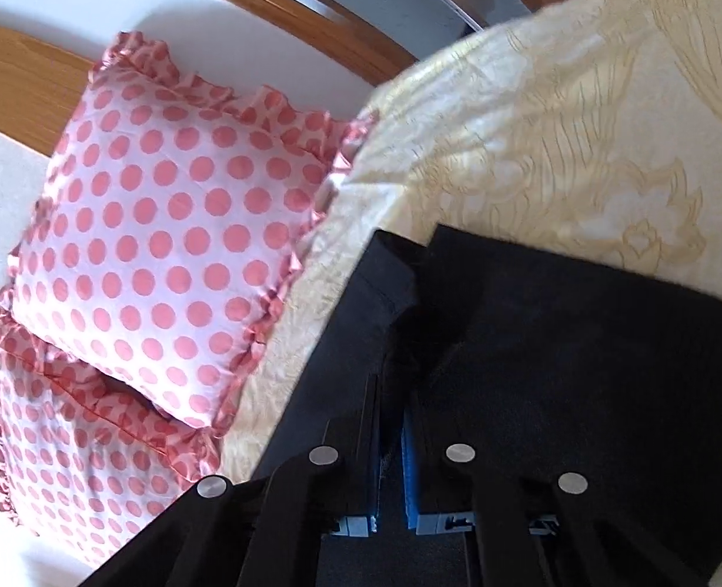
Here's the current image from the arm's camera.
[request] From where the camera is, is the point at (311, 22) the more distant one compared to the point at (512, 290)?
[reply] Yes
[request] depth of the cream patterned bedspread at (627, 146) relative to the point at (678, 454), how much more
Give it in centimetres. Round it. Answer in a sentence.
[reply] Relative to the camera, the cream patterned bedspread at (627, 146) is deeper than the point at (678, 454) by 5 cm.
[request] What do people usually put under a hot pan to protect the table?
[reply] A trivet or heat mat
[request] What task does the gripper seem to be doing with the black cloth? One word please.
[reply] Folding
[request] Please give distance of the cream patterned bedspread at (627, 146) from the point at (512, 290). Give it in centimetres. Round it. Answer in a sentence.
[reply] In the real scene, the cream patterned bedspread at (627, 146) and the point at (512, 290) are separated by 8 cm, point to point.
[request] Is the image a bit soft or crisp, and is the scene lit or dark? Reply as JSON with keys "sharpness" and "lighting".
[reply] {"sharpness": "a bit soft", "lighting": "lit"}
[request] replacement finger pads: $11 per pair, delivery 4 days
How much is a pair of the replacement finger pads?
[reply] A pair of replacement finger pads costs $11.
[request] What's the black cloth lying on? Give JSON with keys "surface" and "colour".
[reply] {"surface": "patterned fabric cover", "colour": "cream"}
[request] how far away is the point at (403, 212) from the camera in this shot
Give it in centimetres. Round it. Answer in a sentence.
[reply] Looking through the camera, the point at (403, 212) is about 23 cm away.
